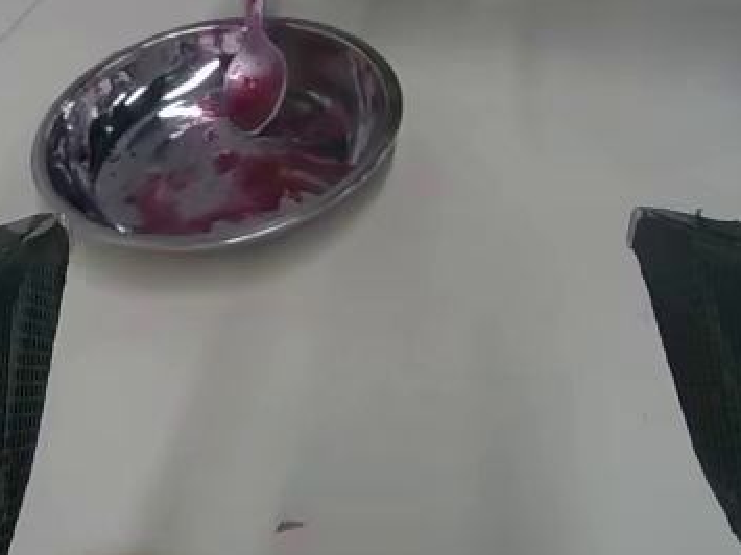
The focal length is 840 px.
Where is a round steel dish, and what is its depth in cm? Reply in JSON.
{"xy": [140, 157], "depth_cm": 33.4}
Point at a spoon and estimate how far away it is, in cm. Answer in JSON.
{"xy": [255, 78], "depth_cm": 35.0}
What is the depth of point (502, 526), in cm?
20.8
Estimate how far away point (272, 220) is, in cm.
27.6
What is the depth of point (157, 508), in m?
0.225
